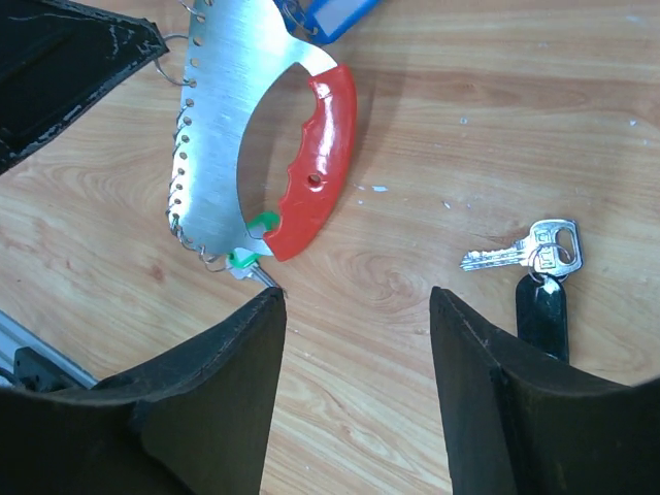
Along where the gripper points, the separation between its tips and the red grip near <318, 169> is three inches.
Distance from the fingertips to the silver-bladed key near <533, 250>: four inches.
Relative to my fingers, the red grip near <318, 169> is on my left.
